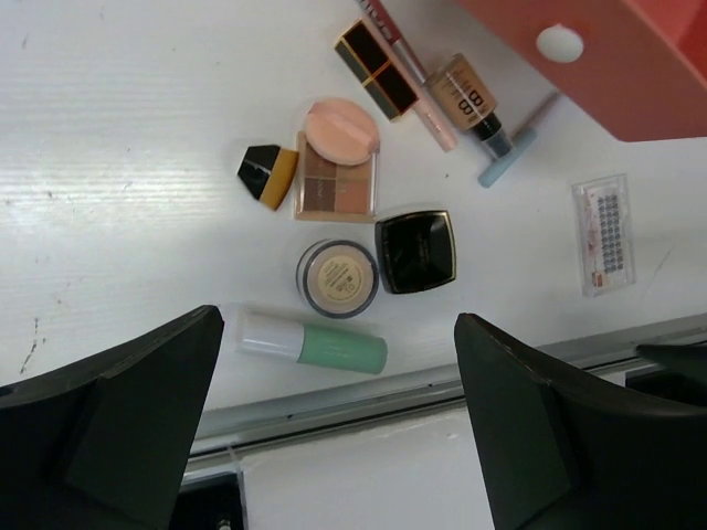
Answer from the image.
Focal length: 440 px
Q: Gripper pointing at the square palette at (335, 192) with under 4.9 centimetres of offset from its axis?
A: no
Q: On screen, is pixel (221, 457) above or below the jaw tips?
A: below
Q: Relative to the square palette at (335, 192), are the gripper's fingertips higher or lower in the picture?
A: lower
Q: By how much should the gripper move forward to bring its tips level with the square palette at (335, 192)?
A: approximately 18.5 centimetres
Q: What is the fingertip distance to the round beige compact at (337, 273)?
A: approximately 18.4 centimetres
